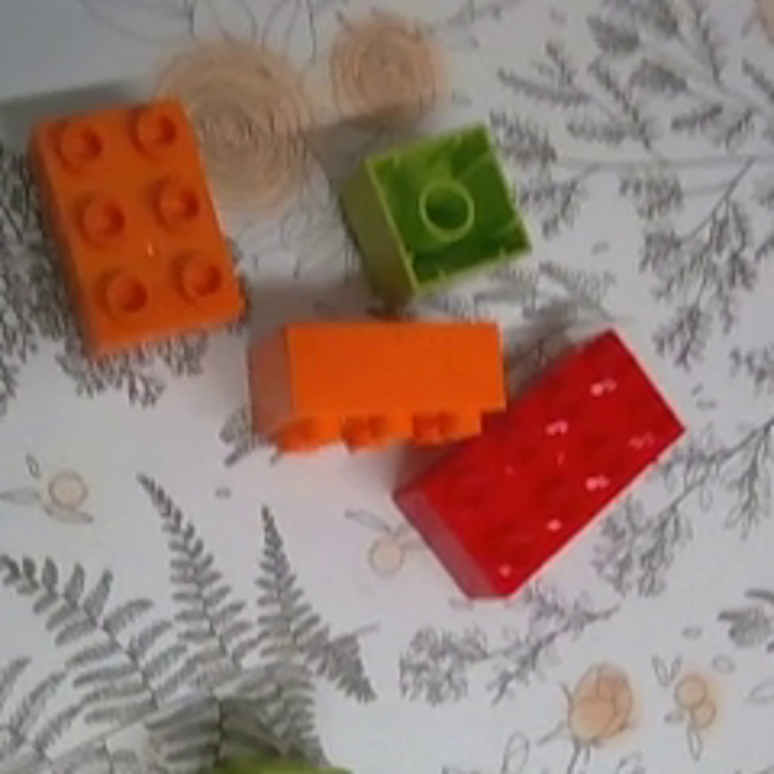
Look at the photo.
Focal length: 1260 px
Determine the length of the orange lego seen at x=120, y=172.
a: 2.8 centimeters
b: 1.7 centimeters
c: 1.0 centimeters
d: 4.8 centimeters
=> d
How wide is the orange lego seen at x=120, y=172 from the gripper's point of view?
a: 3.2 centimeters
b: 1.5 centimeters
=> a
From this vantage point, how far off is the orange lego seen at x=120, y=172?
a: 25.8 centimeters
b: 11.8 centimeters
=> a
